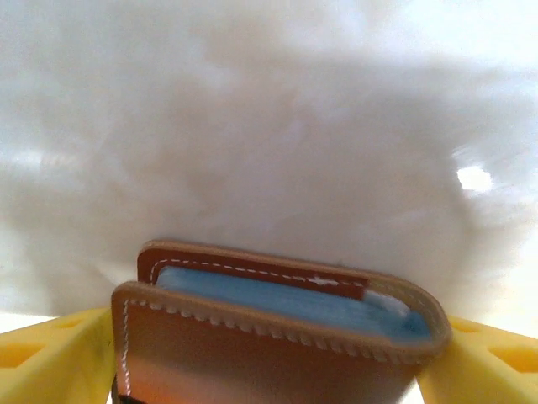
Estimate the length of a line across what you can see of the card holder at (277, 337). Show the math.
Actual size ≈ 8.0 cm
Edges: (113, 321), (448, 321)
Apparent size = 448 − 113 = 335 px
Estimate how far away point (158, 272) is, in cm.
8.5
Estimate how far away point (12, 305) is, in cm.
9.8
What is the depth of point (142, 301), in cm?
7.5
